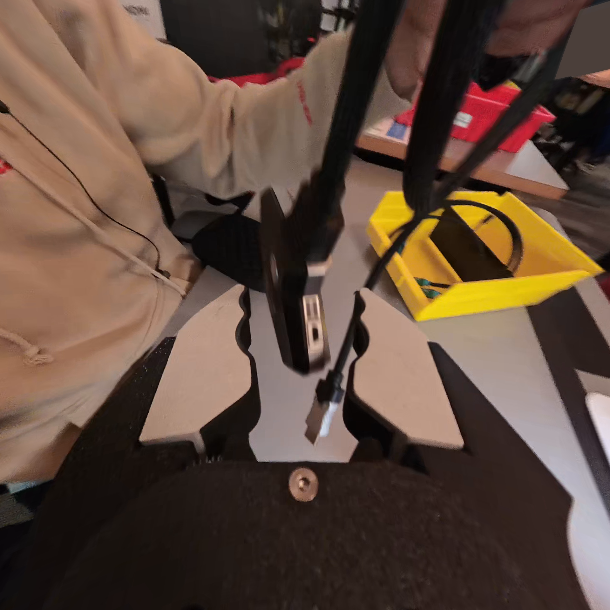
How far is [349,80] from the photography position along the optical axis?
0.07 meters

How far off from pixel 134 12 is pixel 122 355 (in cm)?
65.3

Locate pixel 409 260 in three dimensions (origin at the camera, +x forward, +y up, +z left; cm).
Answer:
(49.4, 8.6, -20.1)

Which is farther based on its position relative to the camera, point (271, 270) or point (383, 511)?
point (271, 270)

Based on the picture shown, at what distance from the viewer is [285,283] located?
0.371 feet

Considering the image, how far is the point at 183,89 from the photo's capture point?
29.2cm

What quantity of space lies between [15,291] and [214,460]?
0.884ft

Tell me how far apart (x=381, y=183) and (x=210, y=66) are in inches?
28.85

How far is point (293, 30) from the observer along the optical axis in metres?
2.53

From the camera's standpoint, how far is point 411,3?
17.0 cm

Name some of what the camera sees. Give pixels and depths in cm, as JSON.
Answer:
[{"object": "yellow bin", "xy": [495, 294], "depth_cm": 37.5}, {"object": "grey table", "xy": [478, 356], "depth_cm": 38.8}, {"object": "switch", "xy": [290, 316], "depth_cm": 11.8}, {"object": "small metal plug", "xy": [321, 412], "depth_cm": 14.6}]

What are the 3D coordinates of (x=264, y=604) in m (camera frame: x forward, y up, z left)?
(0.037, -0.043, 0.006)

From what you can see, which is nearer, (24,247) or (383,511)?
(383,511)

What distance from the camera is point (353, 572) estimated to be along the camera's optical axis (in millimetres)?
40

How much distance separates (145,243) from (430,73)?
0.36m

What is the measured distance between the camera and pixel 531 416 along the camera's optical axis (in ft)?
1.12

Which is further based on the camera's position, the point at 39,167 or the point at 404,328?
the point at 39,167

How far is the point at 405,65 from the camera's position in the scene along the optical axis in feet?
0.65
